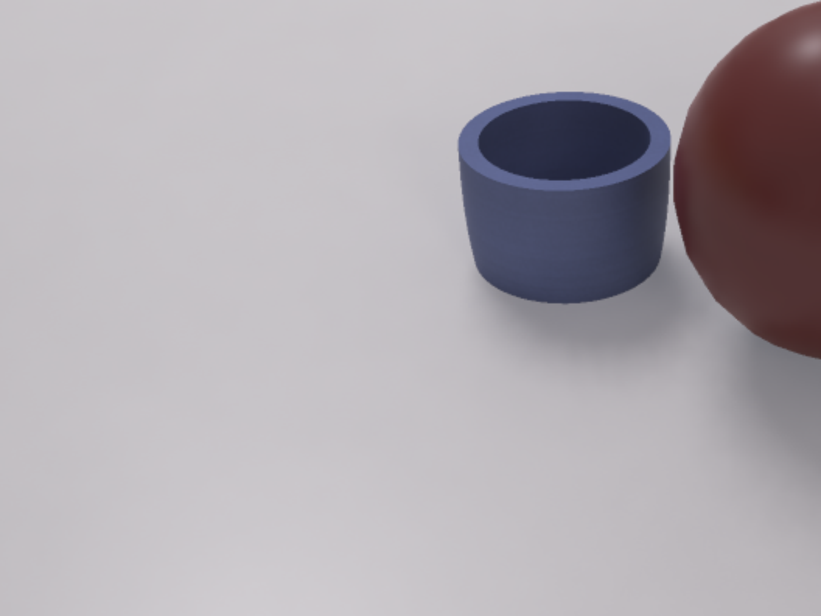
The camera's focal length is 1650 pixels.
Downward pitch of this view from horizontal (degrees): 33 degrees
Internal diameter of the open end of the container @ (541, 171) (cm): 3.5cm
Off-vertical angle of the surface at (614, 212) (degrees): 1 degree
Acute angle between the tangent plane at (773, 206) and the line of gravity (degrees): 14 degrees
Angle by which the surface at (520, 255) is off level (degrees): 86 degrees
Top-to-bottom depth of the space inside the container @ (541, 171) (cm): 2.2cm
